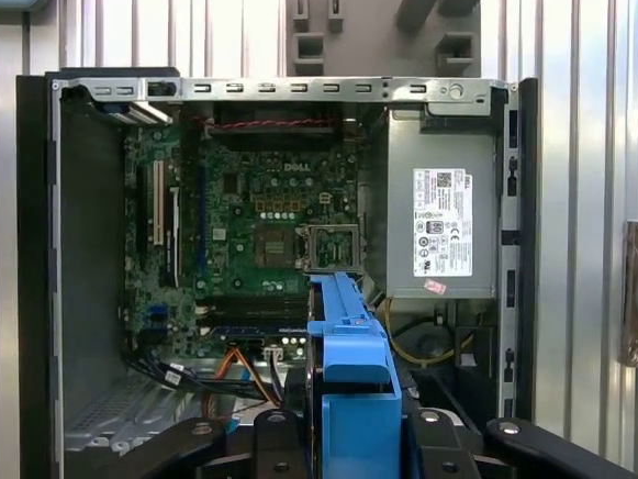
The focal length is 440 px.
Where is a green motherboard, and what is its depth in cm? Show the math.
Pixel: (230, 229)
Edge pixels: (127, 240), (360, 241)
Size in the image = √((360 − 127)² + (241 − 240)²) = 233 px
Real size ≈ 24.3 cm
Depth = focal length × real size ÷ size in the image = 440 × 24.3 ÷ 233 = 45.9 cm
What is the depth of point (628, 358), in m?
0.47
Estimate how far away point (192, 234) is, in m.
0.42
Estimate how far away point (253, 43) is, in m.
0.47
